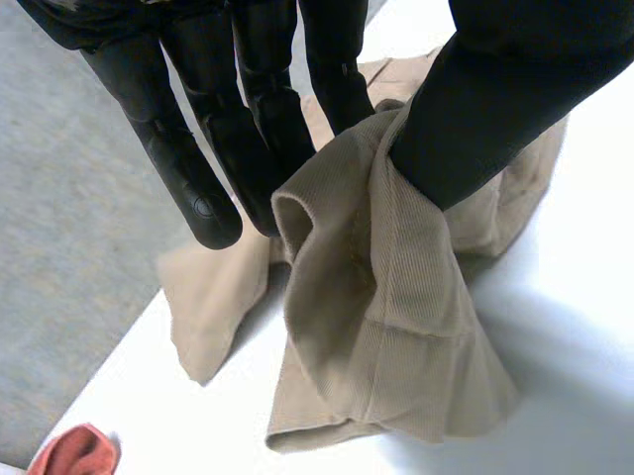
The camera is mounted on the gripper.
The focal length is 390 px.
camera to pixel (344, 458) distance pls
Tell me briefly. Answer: By my estimate, pixel (344, 458) is 20.4 centimetres from the camera.
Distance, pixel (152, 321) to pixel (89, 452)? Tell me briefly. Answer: Pixel (152, 321) and pixel (89, 452) are 23.3 centimetres apart.
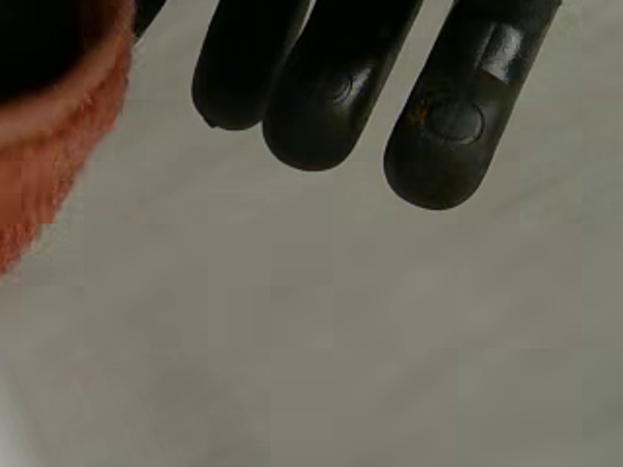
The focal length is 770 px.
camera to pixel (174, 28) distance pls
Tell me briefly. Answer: By my estimate, pixel (174, 28) is 54.8 centimetres from the camera.
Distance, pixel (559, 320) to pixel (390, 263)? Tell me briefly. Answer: Pixel (559, 320) and pixel (390, 263) are 11.4 centimetres apart.
